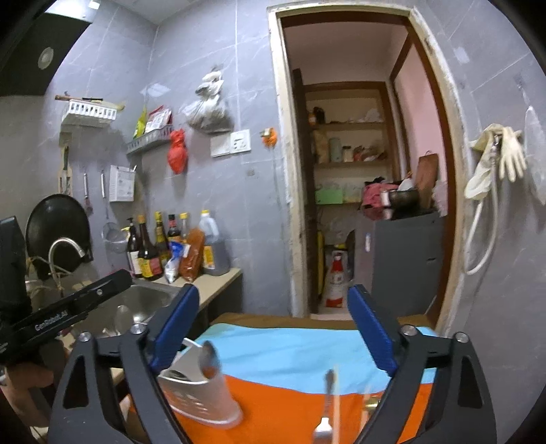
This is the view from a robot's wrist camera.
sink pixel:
(143, 301)
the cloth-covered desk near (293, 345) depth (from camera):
35.3 cm
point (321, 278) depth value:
178.0 cm
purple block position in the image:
Not in this picture
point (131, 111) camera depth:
78.4 cm
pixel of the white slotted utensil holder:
(201, 392)
